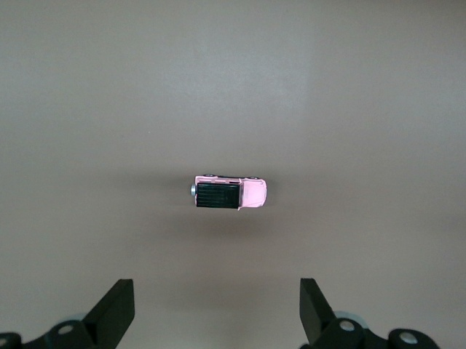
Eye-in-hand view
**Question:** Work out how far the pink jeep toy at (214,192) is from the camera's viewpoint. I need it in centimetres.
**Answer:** Approx. 47.1cm.

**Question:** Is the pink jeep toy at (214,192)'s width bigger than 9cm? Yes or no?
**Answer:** No.

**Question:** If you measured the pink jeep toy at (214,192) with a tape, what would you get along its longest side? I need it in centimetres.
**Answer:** Approx. 13.0cm.

